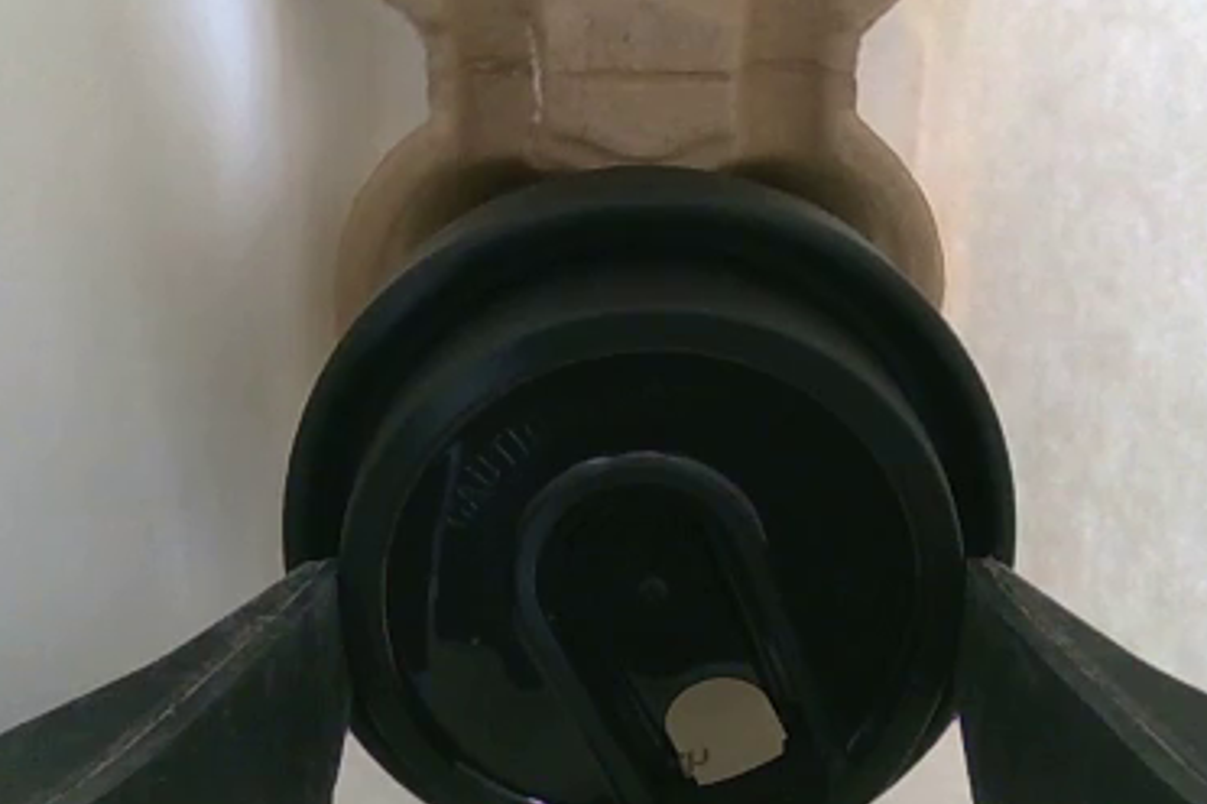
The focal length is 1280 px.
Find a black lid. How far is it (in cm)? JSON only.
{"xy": [647, 468], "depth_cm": 13.3}
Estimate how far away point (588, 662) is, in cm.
14.2
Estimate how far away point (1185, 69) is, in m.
0.189
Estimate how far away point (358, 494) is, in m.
0.135
